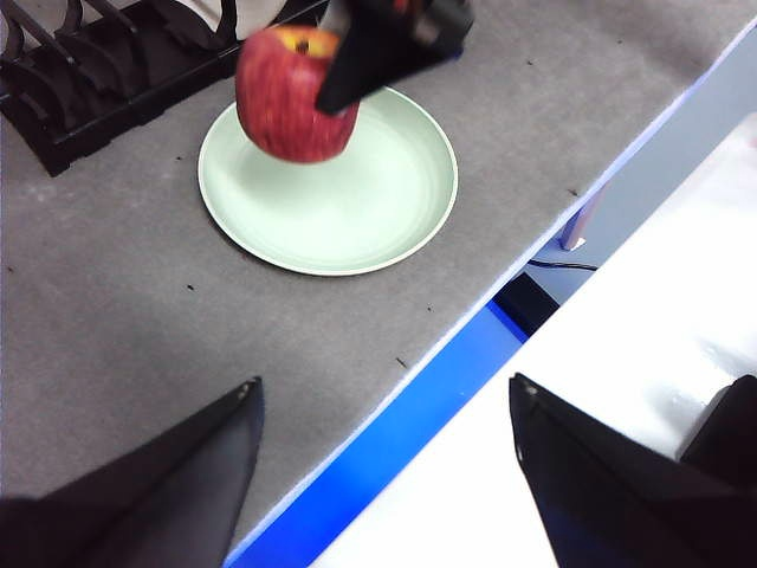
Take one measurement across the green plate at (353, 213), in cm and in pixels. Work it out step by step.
Real size ≈ 19.6 cm
Opposite edges: (203, 198), (457, 172)
Size in the image = √((457 − 203)² + (198 − 172)²) = 255 px
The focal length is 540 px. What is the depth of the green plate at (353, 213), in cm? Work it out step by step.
Depth = focal length × real size / size in the image = 540 × 19.6 / 255 = 41.5 cm
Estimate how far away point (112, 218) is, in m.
0.406
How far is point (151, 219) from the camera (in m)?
0.409
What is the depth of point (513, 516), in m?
0.331
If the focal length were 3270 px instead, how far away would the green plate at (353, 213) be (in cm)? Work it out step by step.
Depth = focal length × real size / size in the image = 3270 × 19.6 / 255 = 251.3 cm
